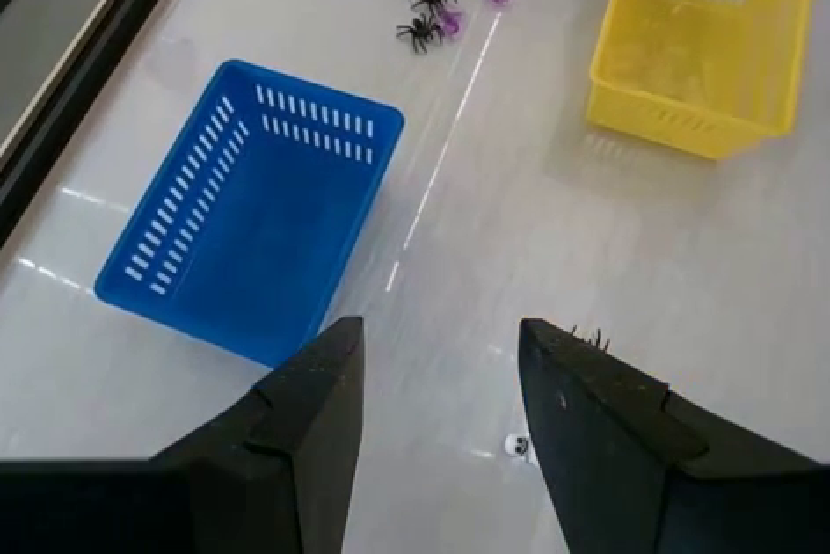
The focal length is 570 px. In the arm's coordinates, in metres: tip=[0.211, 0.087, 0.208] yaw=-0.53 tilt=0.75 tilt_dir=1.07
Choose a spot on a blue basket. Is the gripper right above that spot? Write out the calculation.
Blue basket: at (229, 257)
Spot straight below the gripper: (423, 433)
Error right in the picture ≈ -0.115 m
Error up in the picture ≈ 0.099 m
Picture right, in the arm's axes = (cos(yaw), sin(yaw)) = (cos(-0.53), sin(-0.53)) = (0.863, -0.506)
Picture up, in the arm's axes = (-sin(yaw), cos(yaw)) = (0.506, 0.863)
Move = error right · picture right + error up · picture up = -0.115 · (0.863, -0.506) + 0.099 · (0.506, 0.863) = (-0.049, 0.144) m
New position = tip + move = (0.211, 0.087) + (-0.049, 0.144) = (0.162, 0.231) m
Length of the move = √((-0.049)² + 0.144²) = 0.152 m
Lined up (within 0.02 m)? 0.152 ≥ 0.02, so no
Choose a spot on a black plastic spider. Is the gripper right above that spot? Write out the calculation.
Black plastic spider: at (424, 27)
Spot straight below the gripper: (423, 433)
Error right in the picture ≈ 0.007 m
Error up in the picture ≈ 0.272 m
Picture right, in the arm's axes = (cos(yaw), sin(yaw)) = (cos(-0.53), sin(-0.53)) = (0.863, -0.506)
Picture up, in the arm's axes = (-sin(yaw), cos(yaw)) = (0.506, 0.863)
Move = error right · picture right + error up · picture up = 0.007 · (0.863, -0.506) + 0.272 · (0.506, 0.863) = (0.144, 0.231) m
New position = tip + move = (0.211, 0.087) + (0.144, 0.231) = (0.355, 0.318) m
Length of the move = √(0.144² + 0.231²) = 0.272 m
Lined up (within 0.02 m)? 0.272 ≥ 0.02, so no
